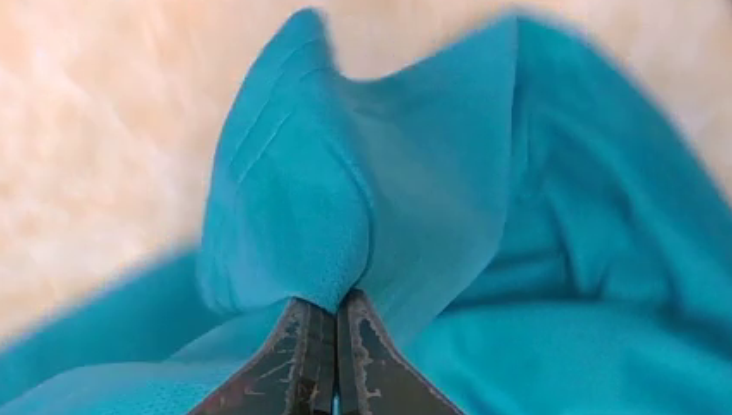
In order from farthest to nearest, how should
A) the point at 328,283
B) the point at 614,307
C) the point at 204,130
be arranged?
1. the point at 204,130
2. the point at 614,307
3. the point at 328,283

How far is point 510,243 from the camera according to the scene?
0.295m

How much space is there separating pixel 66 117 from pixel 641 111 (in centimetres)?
25.6

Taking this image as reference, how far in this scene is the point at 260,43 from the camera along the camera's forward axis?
332mm

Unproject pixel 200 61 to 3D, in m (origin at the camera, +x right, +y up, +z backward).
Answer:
(-0.075, 0.067, -0.337)

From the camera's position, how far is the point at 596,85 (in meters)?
0.293

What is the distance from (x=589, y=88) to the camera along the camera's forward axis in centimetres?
29.3

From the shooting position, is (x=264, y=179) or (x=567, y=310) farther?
(x=567, y=310)

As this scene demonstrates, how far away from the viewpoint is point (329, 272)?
0.465ft

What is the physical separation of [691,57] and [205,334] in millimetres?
226

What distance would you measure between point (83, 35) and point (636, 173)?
10.09 inches

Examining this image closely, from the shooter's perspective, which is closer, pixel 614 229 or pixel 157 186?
pixel 614 229

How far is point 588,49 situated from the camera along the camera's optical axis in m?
0.296

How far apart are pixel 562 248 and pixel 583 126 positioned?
0.158 feet

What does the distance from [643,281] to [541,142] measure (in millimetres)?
66

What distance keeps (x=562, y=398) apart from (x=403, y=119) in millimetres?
118

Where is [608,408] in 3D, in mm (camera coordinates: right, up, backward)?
(87, -72, -267)

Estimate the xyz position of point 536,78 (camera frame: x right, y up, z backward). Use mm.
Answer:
(68, 51, -297)

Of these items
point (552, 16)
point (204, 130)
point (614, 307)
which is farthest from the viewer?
point (204, 130)

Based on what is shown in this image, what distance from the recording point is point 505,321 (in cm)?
28.3

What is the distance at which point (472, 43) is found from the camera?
0.997ft

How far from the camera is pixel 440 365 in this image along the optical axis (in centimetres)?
28.7

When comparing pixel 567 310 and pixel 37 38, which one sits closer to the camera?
pixel 567 310
